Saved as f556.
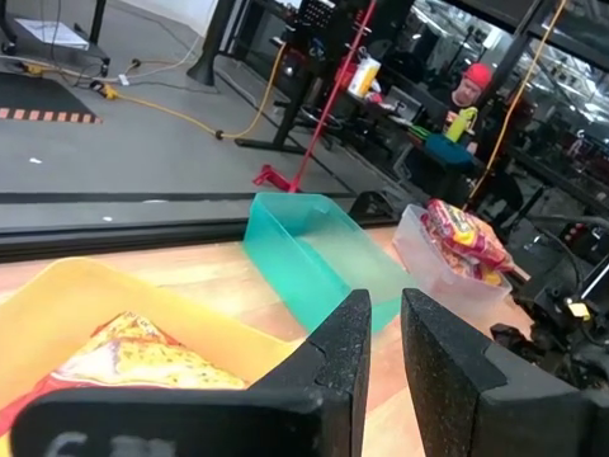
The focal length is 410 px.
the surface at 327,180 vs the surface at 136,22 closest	the surface at 327,180
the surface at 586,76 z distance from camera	2.85 m
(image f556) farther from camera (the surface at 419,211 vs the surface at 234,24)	the surface at 234,24
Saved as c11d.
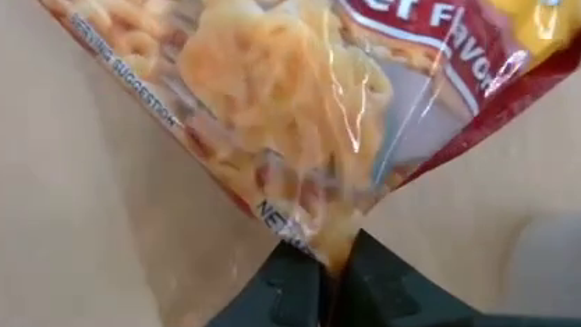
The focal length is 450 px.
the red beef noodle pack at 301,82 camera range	0.08 m
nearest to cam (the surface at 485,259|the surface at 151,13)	the surface at 151,13
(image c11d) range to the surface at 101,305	0.13 m
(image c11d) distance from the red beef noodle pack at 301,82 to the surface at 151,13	0.03 m
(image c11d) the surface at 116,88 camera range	0.13 m
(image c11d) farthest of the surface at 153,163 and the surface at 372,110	the surface at 153,163
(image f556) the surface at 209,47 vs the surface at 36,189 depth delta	1.67 m
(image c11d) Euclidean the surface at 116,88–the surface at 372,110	0.08 m
